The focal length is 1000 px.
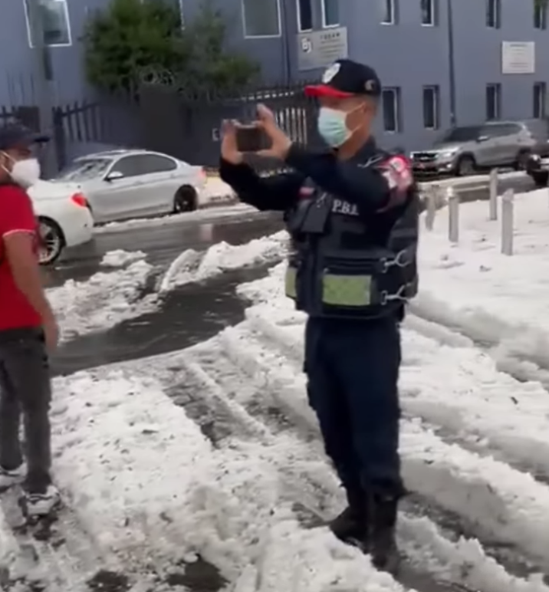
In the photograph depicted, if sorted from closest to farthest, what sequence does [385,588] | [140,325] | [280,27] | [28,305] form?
[385,588] < [28,305] < [140,325] < [280,27]

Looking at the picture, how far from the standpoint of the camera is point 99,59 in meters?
27.2

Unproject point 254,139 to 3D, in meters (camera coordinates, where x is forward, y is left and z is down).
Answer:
(3.97, 0.08, -0.62)

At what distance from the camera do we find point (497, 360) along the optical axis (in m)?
6.94

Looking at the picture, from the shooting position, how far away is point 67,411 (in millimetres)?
6500

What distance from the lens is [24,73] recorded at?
2700 centimetres

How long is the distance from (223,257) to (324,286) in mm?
9345

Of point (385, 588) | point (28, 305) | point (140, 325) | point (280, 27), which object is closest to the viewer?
point (385, 588)

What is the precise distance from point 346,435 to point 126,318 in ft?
19.7

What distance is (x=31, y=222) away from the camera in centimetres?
462

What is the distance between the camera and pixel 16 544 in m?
4.64

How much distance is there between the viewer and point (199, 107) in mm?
28938

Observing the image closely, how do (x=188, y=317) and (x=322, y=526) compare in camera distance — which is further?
(x=188, y=317)

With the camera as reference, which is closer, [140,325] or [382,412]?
[382,412]

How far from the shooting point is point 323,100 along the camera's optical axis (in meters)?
3.84

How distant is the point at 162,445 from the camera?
5703 millimetres

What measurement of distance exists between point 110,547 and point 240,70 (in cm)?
2461

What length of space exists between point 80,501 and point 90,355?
11.6ft

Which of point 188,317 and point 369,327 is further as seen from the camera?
point 188,317

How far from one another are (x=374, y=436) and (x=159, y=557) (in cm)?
117

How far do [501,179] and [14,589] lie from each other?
80.1 feet

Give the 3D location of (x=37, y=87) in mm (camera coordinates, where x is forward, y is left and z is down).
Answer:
(26797, 6311, -5554)

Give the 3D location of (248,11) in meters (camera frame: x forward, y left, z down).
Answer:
(30.33, 0.78, -8.60)
